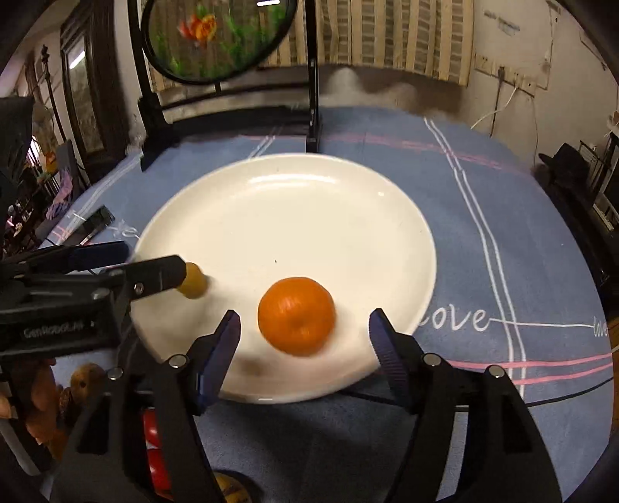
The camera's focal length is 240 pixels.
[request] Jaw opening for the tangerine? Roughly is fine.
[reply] 44 mm
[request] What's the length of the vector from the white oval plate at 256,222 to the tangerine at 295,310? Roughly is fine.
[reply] 129 mm
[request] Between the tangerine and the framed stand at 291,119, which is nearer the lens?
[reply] the tangerine
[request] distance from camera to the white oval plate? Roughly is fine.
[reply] 231 mm
